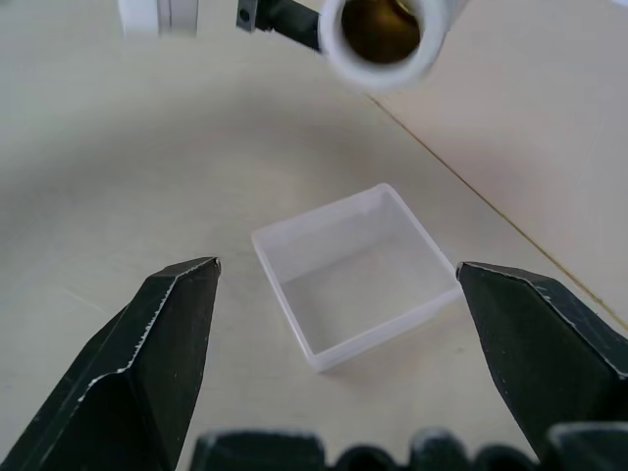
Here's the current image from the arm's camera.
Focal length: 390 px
Estimate, in the real 3D scene, the distance from the spot at pixel (302,250) to the spot at pixel (576,397). Give it in cm.
Answer:
About 19.2 centimeters.
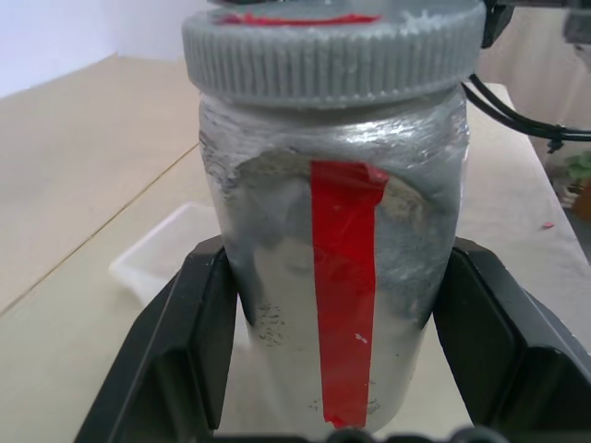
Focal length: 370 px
Estimate, in the real 3D scene, the distance from the spot at pixel (430,223) to the spot at pixel (459,148). Give it in cm.
Answer:
About 1.4 centimeters.
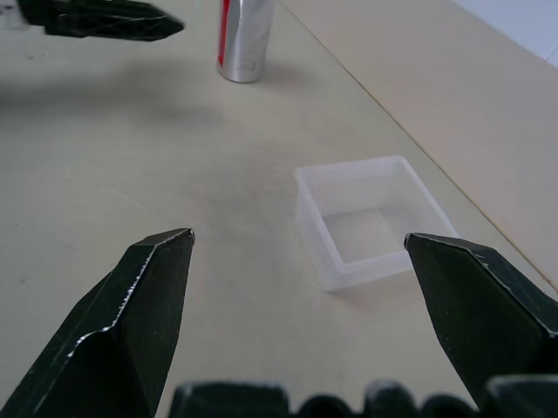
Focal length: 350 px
Estimate, in the real 3D scene, the distance from the spot at pixel (244,139) to the spot at pixel (234,254). Give it in cm.
Answer:
About 13.6 centimeters.
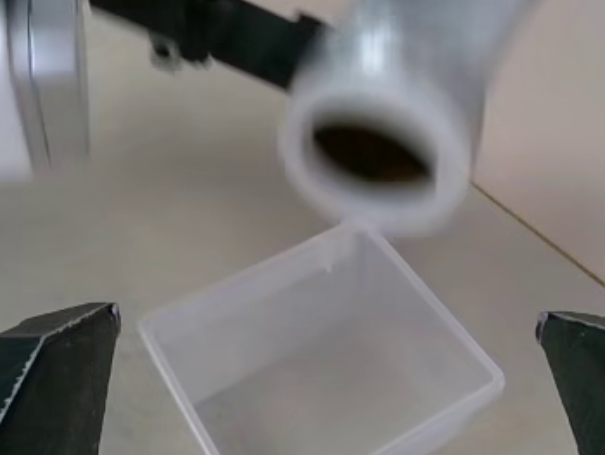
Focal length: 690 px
Estimate, in the real 3D scene, the distance from the spot at pixel (529,215) to the spot at pixel (25,101). Give it in cm.
Answer:
About 22.7 centimeters.
